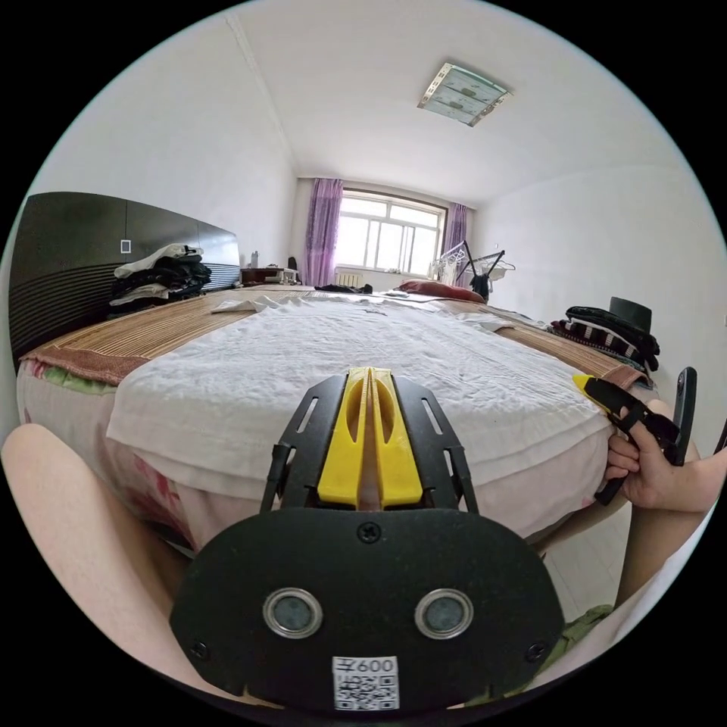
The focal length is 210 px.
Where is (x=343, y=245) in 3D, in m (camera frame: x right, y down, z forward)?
(-0.580, -3.082, 4.785)

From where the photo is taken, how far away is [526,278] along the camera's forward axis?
3102 mm

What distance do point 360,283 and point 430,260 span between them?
192.8 cm

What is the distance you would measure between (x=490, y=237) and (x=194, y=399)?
5.61 metres

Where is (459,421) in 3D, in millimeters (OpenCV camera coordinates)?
(96, 53, 208)

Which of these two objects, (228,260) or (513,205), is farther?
(513,205)

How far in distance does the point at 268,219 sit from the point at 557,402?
436.1 cm

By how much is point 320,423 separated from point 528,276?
4545 millimetres

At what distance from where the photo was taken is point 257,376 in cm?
22.9

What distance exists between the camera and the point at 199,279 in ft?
2.95

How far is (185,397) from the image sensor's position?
0.17 meters

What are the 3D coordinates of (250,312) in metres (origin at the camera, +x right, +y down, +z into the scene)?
(-0.366, -0.183, 0.604)

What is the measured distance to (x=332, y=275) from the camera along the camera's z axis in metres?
4.84

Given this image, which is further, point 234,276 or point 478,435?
point 234,276

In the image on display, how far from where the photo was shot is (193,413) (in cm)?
15.9

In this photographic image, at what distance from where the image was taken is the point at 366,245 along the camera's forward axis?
4.83m

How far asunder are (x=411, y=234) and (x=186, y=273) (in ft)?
17.55

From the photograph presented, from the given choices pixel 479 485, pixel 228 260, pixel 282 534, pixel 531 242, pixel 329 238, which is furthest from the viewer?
pixel 329 238

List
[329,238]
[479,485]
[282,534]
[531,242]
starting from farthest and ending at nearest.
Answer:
1. [329,238]
2. [531,242]
3. [479,485]
4. [282,534]

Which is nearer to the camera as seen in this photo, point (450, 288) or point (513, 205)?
point (450, 288)

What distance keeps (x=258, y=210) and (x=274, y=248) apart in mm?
1013

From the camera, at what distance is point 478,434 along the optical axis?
0.20m

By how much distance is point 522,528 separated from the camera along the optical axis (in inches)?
7.26
